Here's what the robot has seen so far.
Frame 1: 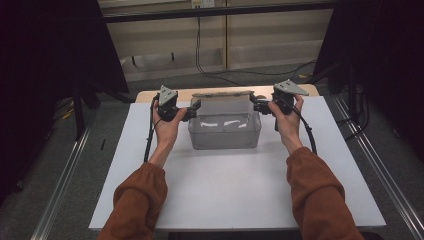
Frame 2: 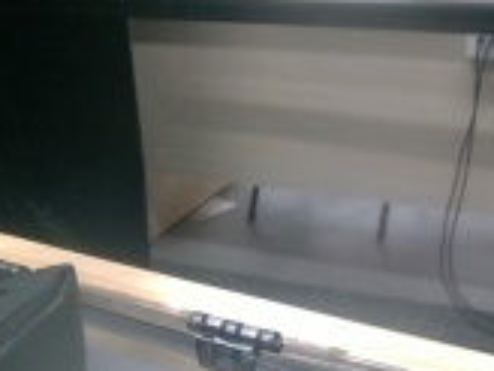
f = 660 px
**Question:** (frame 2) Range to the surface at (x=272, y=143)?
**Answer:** 5 feet

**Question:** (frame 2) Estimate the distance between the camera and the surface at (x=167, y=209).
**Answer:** 7 feet

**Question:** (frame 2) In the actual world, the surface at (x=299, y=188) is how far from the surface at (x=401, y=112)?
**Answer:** 1 foot

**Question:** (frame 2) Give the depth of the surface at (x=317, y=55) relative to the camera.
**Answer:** 5 feet

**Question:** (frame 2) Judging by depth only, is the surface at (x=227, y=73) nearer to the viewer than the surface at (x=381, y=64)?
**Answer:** No

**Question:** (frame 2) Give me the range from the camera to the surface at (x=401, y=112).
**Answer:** 5 feet

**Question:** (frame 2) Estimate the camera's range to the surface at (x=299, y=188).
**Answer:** 5 feet

